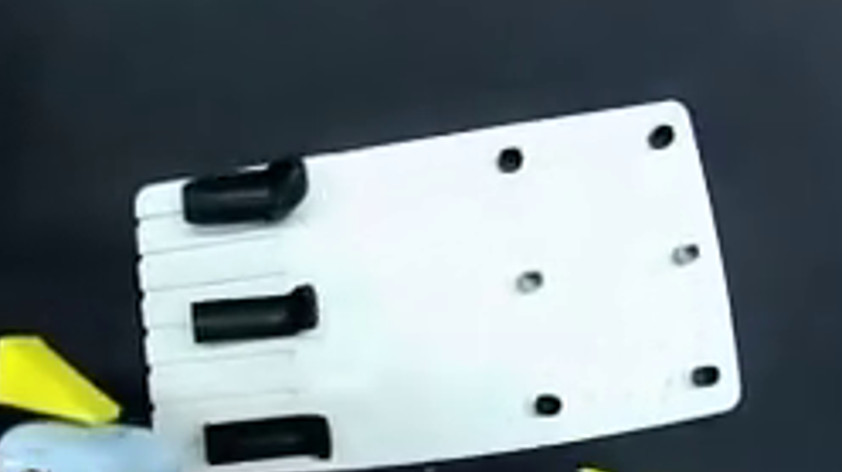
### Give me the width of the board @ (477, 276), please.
Maybe 158 millimeters.

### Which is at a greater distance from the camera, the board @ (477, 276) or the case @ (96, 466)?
That's the board.

